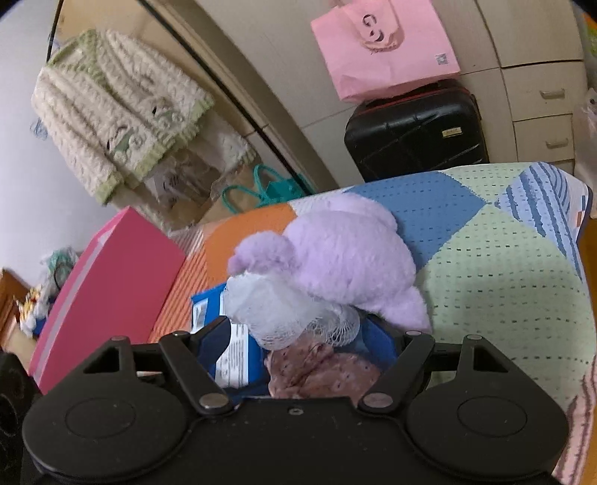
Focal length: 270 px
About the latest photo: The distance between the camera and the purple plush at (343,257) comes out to 4.6 inches.
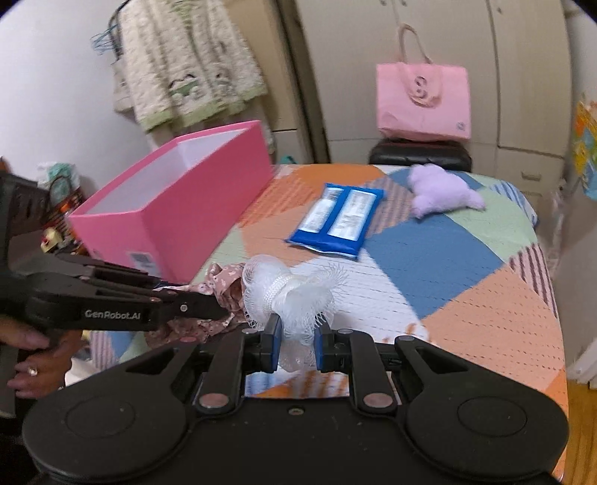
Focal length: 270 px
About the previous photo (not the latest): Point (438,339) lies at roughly 5.0 inches from the camera.
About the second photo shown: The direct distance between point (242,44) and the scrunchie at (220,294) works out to 45.5 inches.
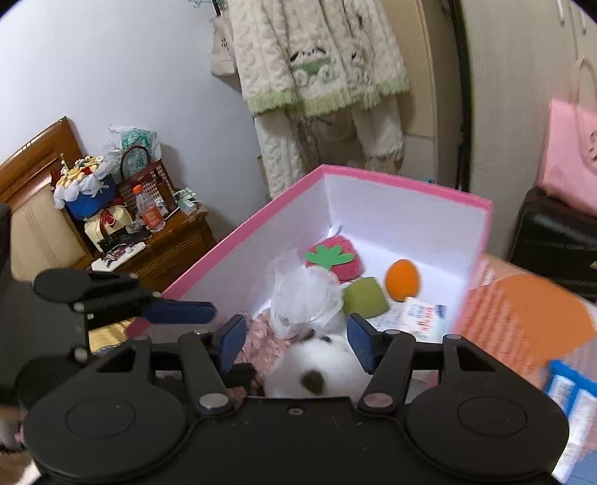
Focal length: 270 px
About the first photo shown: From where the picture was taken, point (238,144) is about 43.3 inches away.
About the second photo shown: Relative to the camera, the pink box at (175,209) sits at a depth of 11.1 inches.
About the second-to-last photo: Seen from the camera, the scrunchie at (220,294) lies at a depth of 7.8 inches.
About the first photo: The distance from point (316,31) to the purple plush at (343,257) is 28.5 inches.
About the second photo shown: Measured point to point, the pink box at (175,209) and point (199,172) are 2.3 inches apart.
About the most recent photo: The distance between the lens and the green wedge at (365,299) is 10.6 inches.
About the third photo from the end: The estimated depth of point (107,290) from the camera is 10.6 inches.
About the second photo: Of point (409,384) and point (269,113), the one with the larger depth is point (269,113).
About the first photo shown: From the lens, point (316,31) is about 21.3 inches away.
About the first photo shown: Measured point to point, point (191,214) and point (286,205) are 45.2 inches apart.
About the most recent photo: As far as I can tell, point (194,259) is 38.6 inches from the camera.
